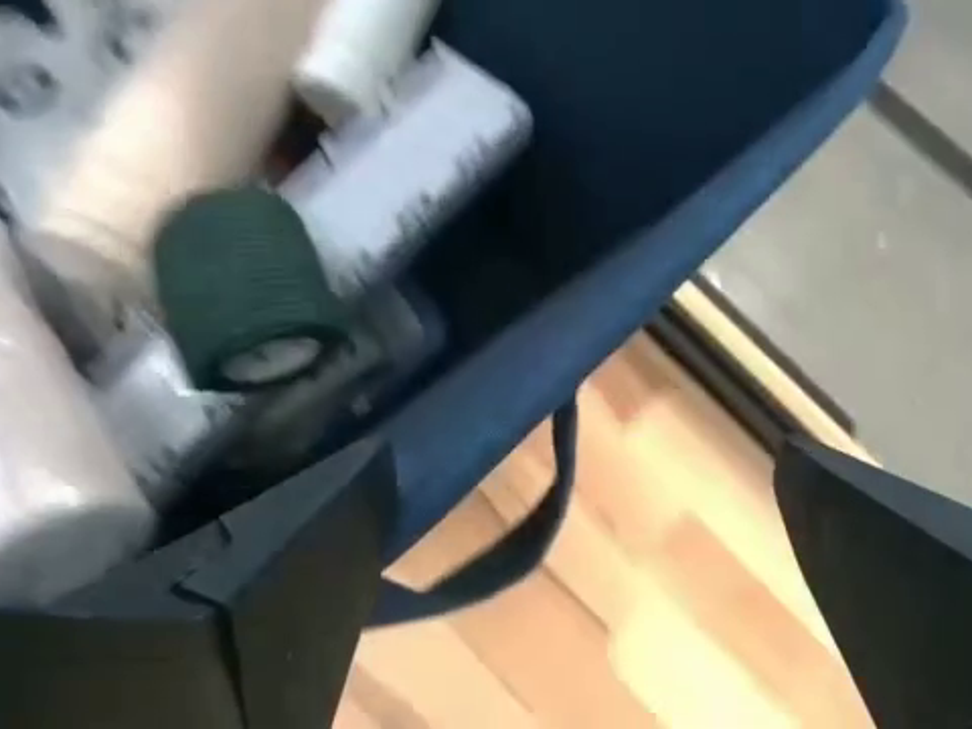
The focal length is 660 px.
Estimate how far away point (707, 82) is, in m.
0.206
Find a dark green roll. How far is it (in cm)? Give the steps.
Location: (241, 284)
Edge pixels: (168, 329), (315, 251)
Apparent size = sqrt((315 - 168)^2 + (329 - 251)^2) = 166 px
True size ≈ 4.8 cm
Depth = focal length * true size / apparent size = 660 * 4.8 / 166 = 19.1 cm
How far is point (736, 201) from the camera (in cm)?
14.0
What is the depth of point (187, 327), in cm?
18.9
